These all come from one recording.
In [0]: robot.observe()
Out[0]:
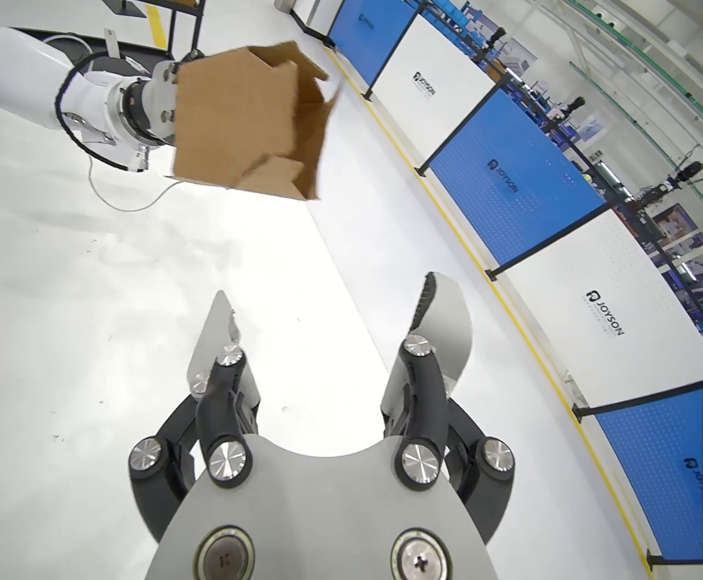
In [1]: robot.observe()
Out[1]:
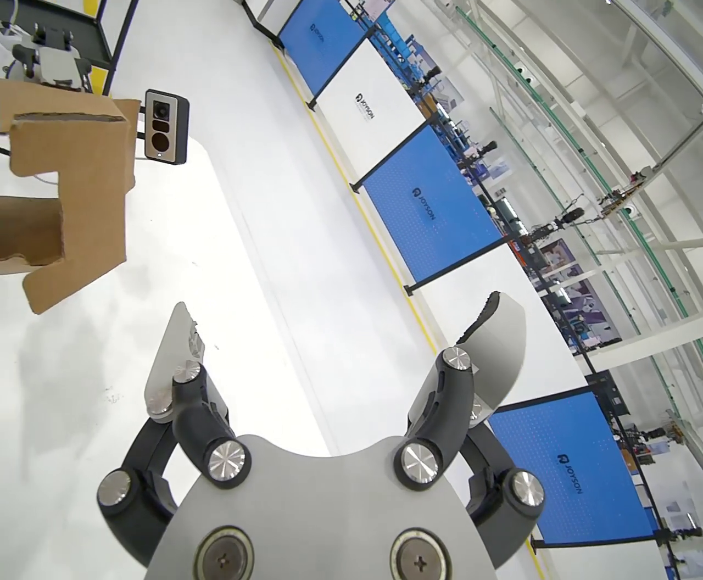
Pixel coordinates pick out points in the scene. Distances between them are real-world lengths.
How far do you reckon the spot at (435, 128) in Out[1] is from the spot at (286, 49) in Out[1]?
around 202.1 centimetres
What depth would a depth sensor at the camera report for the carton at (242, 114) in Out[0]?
around 16.9 centimetres
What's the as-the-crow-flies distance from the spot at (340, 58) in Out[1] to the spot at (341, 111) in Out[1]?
around 51.4 centimetres
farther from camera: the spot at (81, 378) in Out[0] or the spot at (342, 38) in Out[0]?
the spot at (342, 38) in Out[0]
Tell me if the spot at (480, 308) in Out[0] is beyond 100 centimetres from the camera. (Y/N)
Y
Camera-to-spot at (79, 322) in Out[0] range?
around 34.2 centimetres
